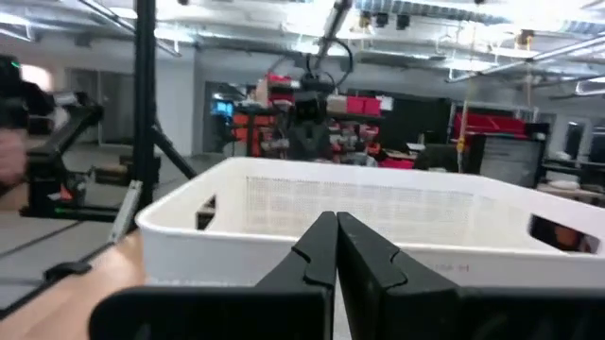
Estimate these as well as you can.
Tell me if pixel <316, 141> is beyond 0.34 meters from the camera. (Y/N) Y.
Checking: how far is the bin @ <378, 212> from my camera right now? About 0.43 meters.
How far would I have to move to get from pixel <375, 57> to the bin @ <378, 212> in a straight line? About 4.13 meters.
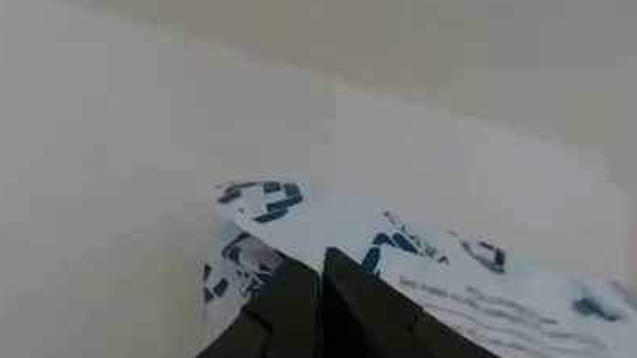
Tell me if pixel <250, 334> is beyond 0.14 meters from the camera. (Y/N) N.
Checking: how far is pixel <312, 349> from my camera right now? About 0.06 meters.
How far would I have to move to get from pixel <179, 37> to pixel <395, 303> in a straight line? About 0.15 meters.
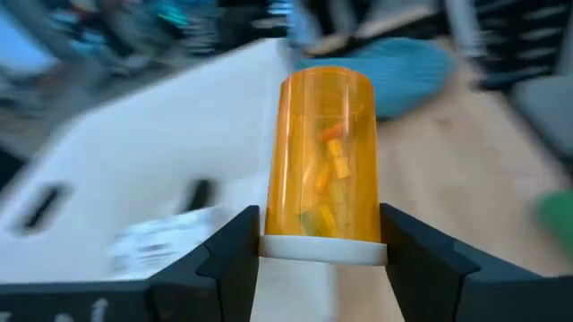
Tell me if pixel <409, 103> is beyond 0.8 meters from the camera. (Y/N) N.
Checking: how far is the orange vial @ <329, 156> from my camera right now? About 0.10 meters.
How far would I have to move to get from pixel <340, 258> to the orange vial @ <329, 156> in a straight line? About 0.03 meters.
